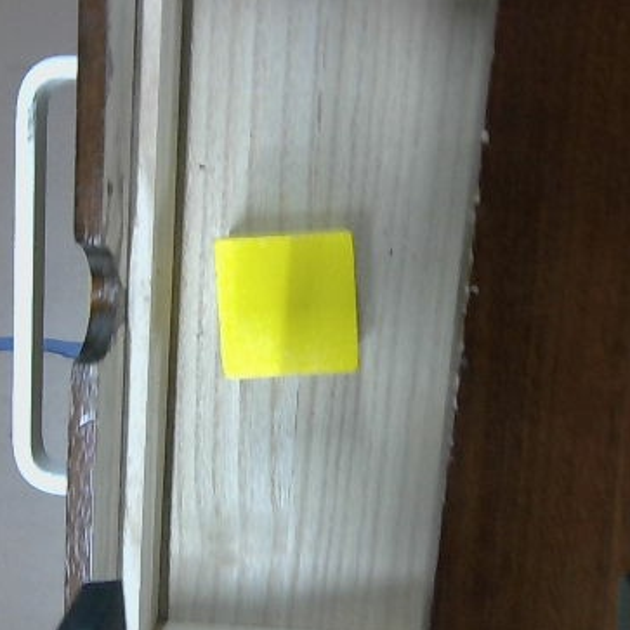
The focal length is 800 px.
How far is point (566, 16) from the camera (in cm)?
23.2
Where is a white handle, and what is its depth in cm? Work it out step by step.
Position in the image: (58, 70)
Endpoints: (35, 486), (47, 57)
Size in pixels = √((47 − 35)² + (486 − 57)²) = 429 px
Actual size ≈ 16.2 cm
Depth = focal length × actual size ÷ size in pixels = 800 × 16.2 ÷ 429 = 30.2 cm
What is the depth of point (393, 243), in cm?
32.8
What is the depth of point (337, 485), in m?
0.344
